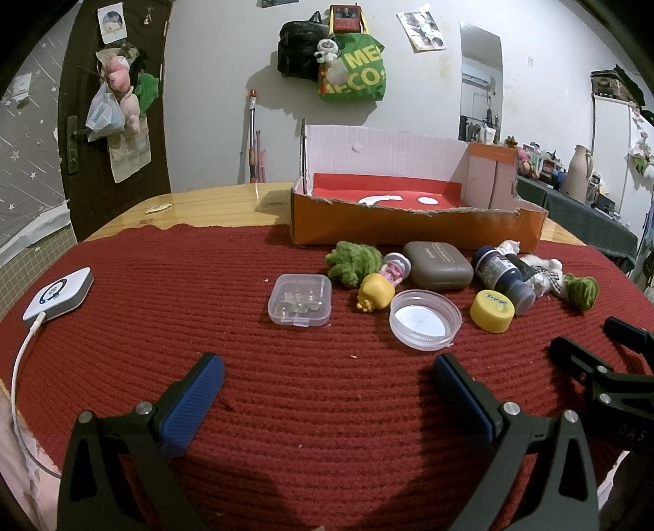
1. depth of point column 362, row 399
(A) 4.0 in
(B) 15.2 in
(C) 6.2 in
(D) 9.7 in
A
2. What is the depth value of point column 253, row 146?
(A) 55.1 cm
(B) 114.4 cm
B
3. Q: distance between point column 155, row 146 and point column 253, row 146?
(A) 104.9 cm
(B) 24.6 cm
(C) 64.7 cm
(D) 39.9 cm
C
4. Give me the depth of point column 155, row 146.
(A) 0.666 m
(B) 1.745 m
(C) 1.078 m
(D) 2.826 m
C
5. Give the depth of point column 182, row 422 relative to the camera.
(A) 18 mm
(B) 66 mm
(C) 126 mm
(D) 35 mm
B
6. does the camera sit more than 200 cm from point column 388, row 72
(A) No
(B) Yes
A
